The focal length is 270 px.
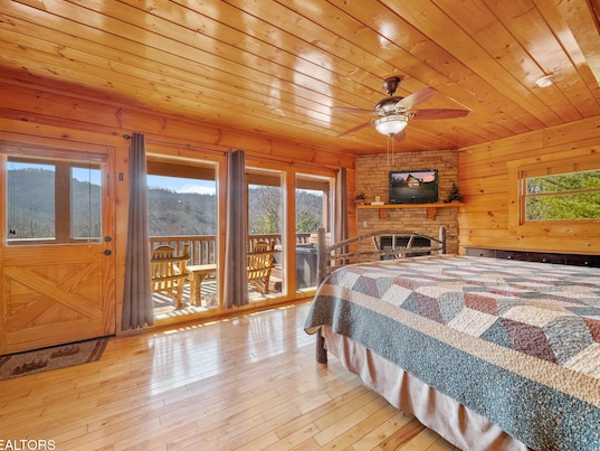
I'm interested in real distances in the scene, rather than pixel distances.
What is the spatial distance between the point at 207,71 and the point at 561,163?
4.58 meters

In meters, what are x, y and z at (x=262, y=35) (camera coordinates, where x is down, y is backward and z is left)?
(-1.32, -1.94, 0.26)

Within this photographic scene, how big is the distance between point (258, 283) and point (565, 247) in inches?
177

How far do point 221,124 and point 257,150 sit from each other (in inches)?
23.3

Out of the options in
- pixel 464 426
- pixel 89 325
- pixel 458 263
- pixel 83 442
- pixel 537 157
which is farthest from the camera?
pixel 537 157

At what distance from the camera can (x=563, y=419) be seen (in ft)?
2.98

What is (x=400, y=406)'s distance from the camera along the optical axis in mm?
1601

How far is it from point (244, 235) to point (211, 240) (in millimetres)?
1497

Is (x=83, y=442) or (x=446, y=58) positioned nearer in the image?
(x=83, y=442)

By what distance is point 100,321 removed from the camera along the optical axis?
300 cm

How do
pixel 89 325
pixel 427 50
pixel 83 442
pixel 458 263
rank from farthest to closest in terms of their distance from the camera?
pixel 89 325 → pixel 458 263 → pixel 427 50 → pixel 83 442

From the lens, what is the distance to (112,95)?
2.91m

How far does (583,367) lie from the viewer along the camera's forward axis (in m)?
0.90

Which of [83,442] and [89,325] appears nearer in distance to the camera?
[83,442]

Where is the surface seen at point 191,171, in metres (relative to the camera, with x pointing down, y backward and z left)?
(-0.86, -4.49, 1.72)

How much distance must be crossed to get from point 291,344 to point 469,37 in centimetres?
298

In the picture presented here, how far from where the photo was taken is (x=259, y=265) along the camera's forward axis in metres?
4.44

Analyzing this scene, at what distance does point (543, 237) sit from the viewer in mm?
3768

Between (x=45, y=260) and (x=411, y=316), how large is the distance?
3357 millimetres

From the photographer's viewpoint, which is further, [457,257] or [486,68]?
[457,257]

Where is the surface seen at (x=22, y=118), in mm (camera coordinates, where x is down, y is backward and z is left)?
(-1002, -2701, 2580)

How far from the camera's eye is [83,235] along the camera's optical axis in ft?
9.74

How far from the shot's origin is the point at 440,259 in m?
2.77
